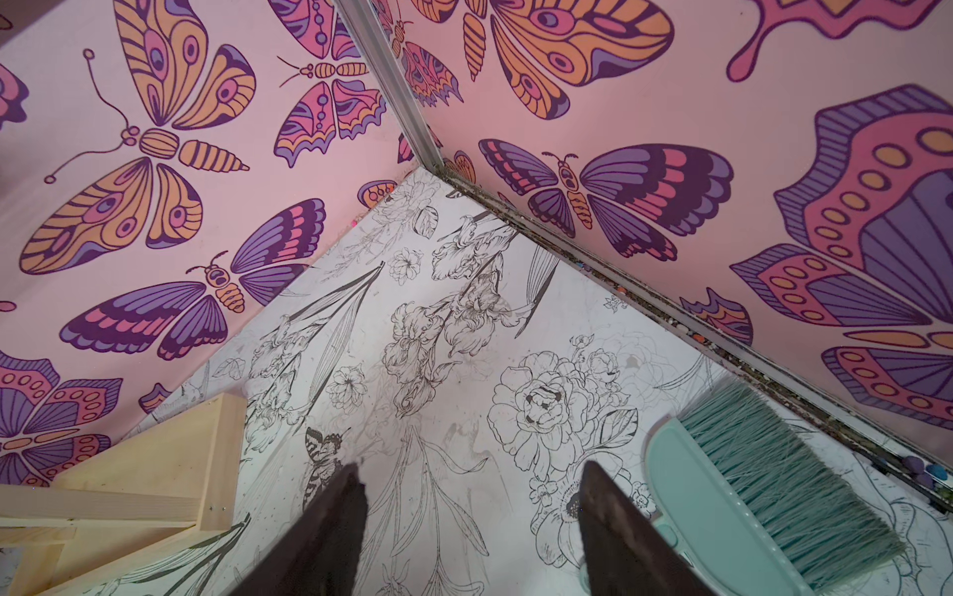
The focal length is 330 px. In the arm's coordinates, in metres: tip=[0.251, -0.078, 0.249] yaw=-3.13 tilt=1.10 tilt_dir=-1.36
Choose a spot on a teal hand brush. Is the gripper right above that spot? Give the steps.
Teal hand brush: pixel (769, 524)
Going straight down, the gripper lands at: (577, 521)
Offset right in the picture ≈ 0.131 m
Offset up in the picture ≈ -0.003 m
Picture right, in the arm's axes = (cos(yaw), sin(yaw)) = (cos(-3.13), sin(-3.13)) = (-1.000, -0.012)
Picture up, in the arm's axes = (-sin(yaw), cos(yaw)) = (0.012, -1.000)
Move = offset right × picture right + offset up × picture up = 0.131 × (-1.000, -0.012) + (-0.003) × (0.012, -1.000) = (-0.131, 0.001) m
New position = tip + move = (0.251, -0.078) + (-0.131, 0.001) = (0.120, -0.077) m
Length of the move = √((-0.131)² + 0.001²) = 0.131 m
Lined up (within 0.02 m)? 0.131 ≥ 0.02, so no
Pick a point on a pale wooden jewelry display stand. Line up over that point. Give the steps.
Pale wooden jewelry display stand: pixel (127, 514)
Going straight down, the gripper lands at: (577, 521)
Offset right in the picture ≈ -0.403 m
Offset up in the picture ≈ 0.004 m
Picture right, in the arm's axes = (cos(yaw), sin(yaw)) = (cos(-3.13), sin(-3.13)) = (-1.000, -0.012)
Picture up, in the arm's axes = (-sin(yaw), cos(yaw)) = (0.012, -1.000)
Move = offset right × picture right + offset up × picture up = -0.403 × (-1.000, -0.012) + 0.004 × (0.012, -1.000) = (0.403, 0.001) m
New position = tip + move = (0.251, -0.078) + (0.403, 0.001) = (0.654, -0.077) m
Length of the move = √(0.403² + 0.001²) = 0.403 m
Already lined up (within 0.02 m)? 0.403 ≥ 0.02, so no
